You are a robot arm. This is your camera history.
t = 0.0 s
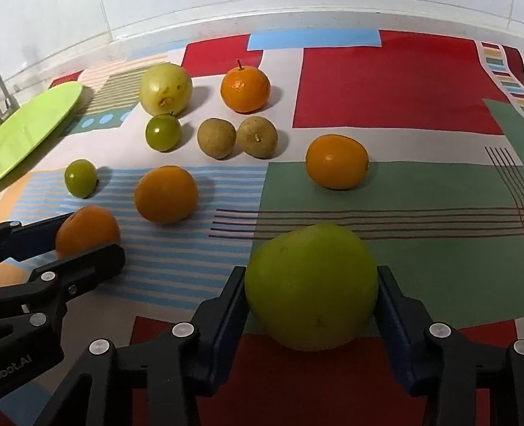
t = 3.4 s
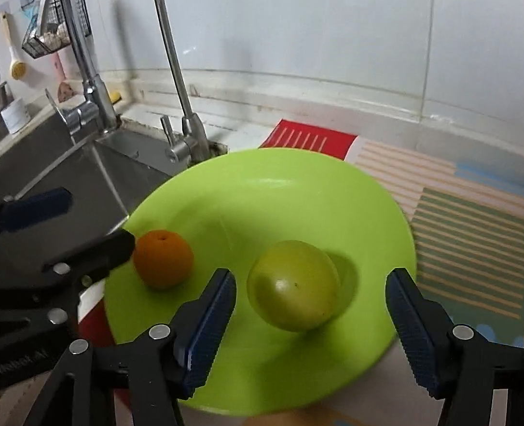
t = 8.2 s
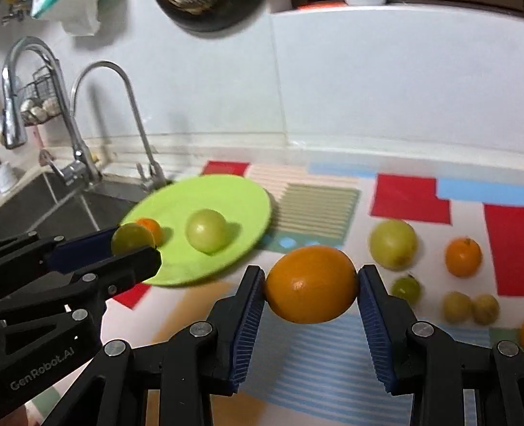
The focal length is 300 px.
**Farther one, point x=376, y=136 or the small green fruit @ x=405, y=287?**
point x=376, y=136

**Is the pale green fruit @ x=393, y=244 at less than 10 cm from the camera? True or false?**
false

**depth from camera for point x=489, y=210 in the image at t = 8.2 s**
30.0 cm

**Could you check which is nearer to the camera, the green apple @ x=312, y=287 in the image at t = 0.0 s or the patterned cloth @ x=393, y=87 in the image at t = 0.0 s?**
the green apple

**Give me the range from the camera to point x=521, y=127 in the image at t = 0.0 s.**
17.8 cm

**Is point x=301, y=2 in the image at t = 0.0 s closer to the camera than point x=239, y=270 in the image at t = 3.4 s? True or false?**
false

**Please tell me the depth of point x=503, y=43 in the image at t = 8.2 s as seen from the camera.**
22.8 cm

